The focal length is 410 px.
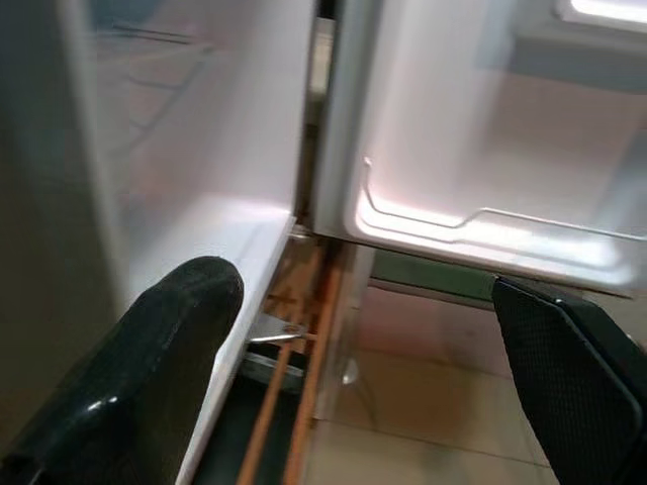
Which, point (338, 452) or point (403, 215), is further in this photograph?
point (338, 452)

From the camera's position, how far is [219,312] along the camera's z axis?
0.288 feet

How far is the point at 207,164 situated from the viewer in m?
0.49

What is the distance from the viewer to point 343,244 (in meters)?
0.53

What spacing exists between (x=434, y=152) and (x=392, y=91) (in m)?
0.08

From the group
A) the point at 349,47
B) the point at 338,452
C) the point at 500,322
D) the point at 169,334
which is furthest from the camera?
the point at 338,452

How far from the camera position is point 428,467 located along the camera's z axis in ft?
2.97

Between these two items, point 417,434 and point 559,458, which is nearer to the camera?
point 559,458

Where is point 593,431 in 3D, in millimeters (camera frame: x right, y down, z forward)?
(43, 30, 66)

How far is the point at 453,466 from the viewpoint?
0.92 m

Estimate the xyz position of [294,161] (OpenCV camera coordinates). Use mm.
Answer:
(-37, -99, 490)

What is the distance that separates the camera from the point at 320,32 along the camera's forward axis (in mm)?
415

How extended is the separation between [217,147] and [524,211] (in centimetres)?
36.3

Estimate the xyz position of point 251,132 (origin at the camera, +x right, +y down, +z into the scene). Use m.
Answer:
(-0.086, -0.129, 0.475)

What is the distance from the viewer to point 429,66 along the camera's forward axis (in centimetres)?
41.0

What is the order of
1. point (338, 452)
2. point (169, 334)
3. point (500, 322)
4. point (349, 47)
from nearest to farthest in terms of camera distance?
point (169, 334) → point (500, 322) → point (349, 47) → point (338, 452)

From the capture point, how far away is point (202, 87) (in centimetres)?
44.3

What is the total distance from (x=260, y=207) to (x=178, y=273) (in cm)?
43.6

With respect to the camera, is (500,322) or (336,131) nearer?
(500,322)

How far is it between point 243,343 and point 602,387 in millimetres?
280

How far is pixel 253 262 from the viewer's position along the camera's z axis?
1.386ft

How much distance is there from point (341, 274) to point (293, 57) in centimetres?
24.8

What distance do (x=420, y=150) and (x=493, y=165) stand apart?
8.3cm
